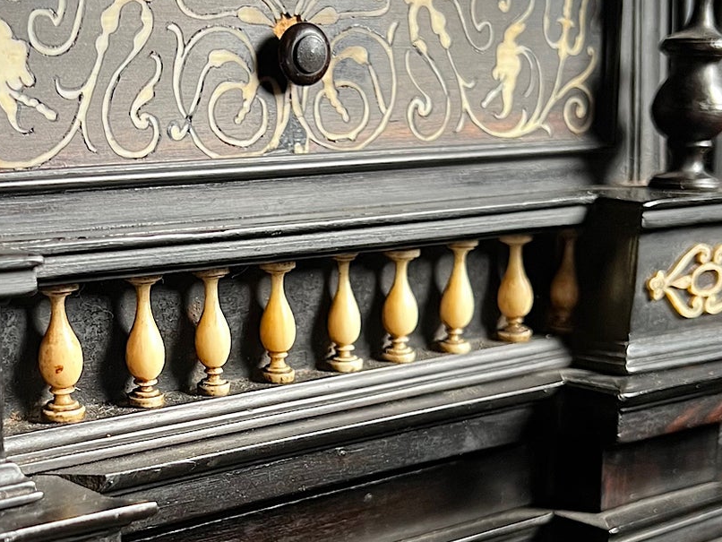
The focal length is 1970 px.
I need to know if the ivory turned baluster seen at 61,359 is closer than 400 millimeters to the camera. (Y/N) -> N
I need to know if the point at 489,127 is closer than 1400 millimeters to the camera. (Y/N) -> Y
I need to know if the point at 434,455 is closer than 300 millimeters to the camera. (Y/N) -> N
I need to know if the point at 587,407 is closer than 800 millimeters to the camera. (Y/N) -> Y
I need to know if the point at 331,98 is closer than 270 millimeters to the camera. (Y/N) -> N
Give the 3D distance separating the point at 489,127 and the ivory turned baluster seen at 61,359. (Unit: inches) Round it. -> Approximately 7 inches.
